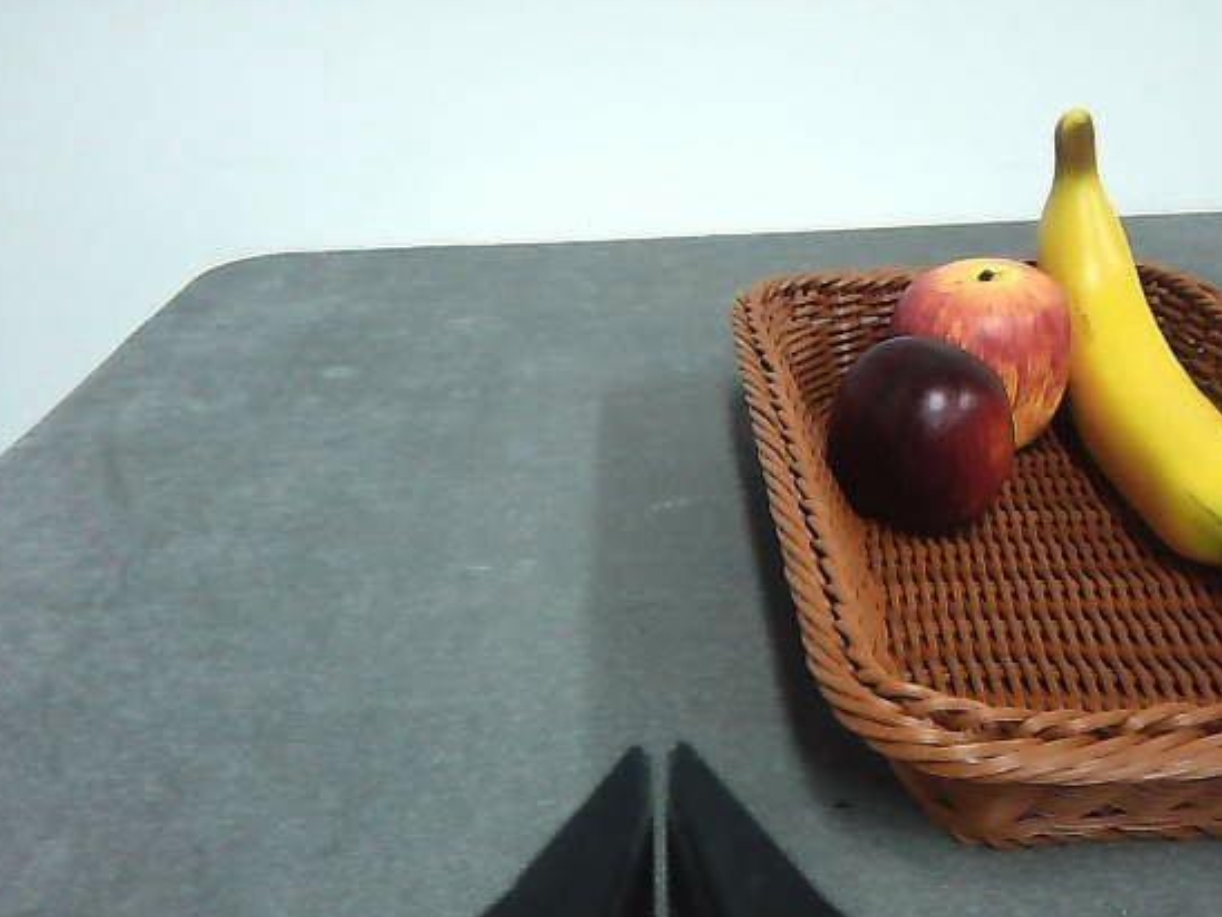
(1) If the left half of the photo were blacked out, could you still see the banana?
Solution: yes
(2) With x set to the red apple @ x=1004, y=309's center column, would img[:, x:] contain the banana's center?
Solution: yes
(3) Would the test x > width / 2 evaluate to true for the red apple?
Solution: yes
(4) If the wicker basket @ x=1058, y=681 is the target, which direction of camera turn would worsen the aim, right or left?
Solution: left
